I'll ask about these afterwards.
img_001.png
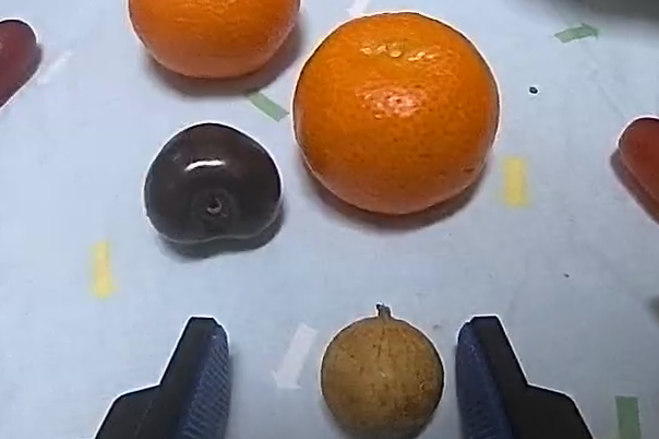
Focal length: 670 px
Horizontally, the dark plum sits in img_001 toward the left.
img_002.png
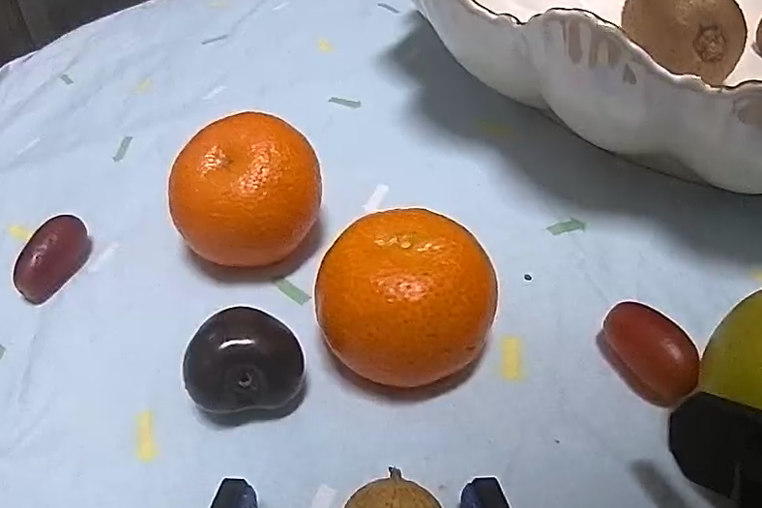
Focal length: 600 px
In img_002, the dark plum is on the left.
